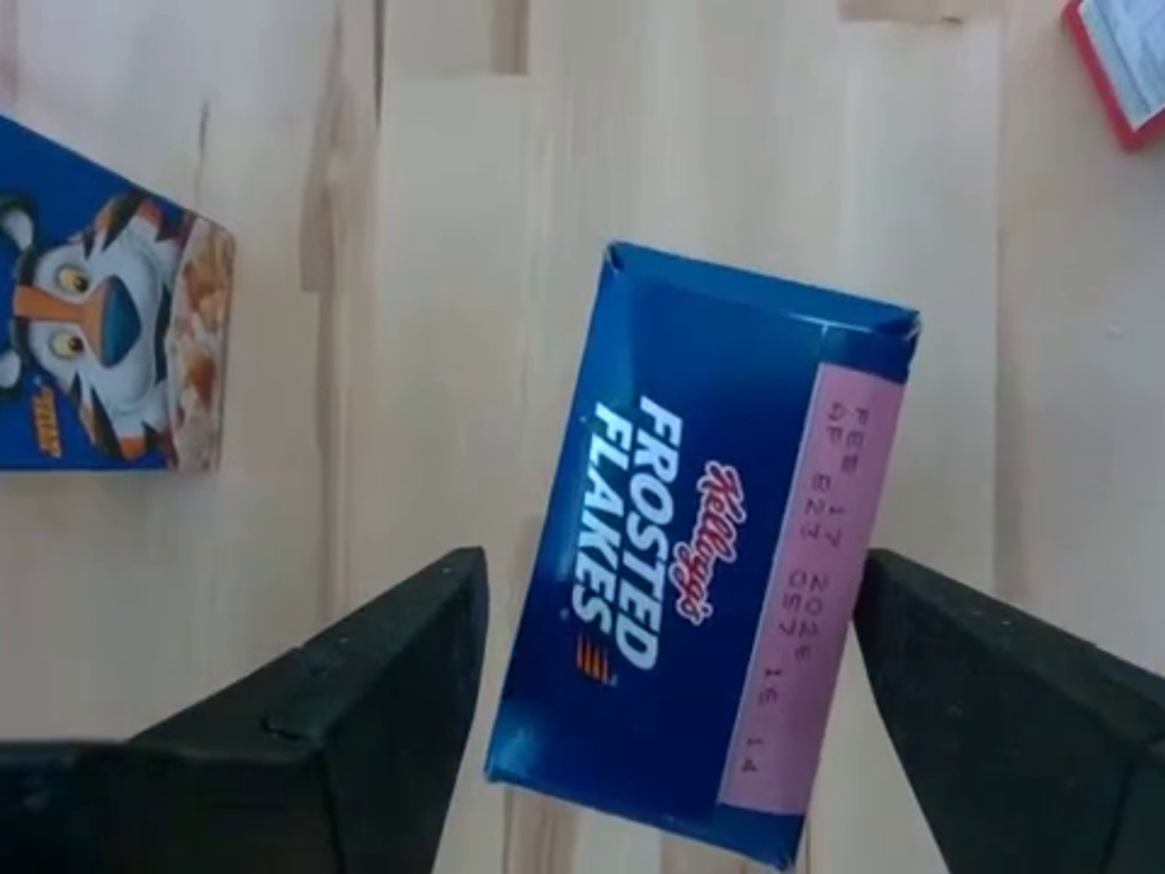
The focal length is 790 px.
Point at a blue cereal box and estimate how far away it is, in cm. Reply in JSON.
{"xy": [743, 377], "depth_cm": 9.4}
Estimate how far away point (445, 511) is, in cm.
22.5
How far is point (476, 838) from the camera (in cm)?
22.2
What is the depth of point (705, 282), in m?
0.096
